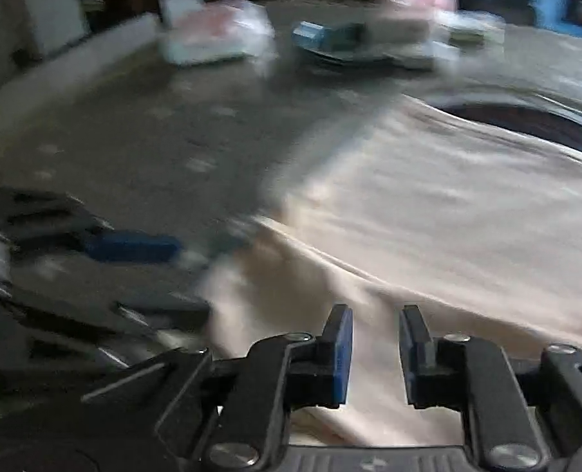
Estimate the distance between the camera and the surface at (169, 435).
69mm from the camera.
Which lies at a shorter distance from the camera: the surface at (44, 72) or the surface at (209, 382)?
the surface at (209, 382)
Tell me the distance from the camera to the surface at (554, 245).
266mm from the camera.
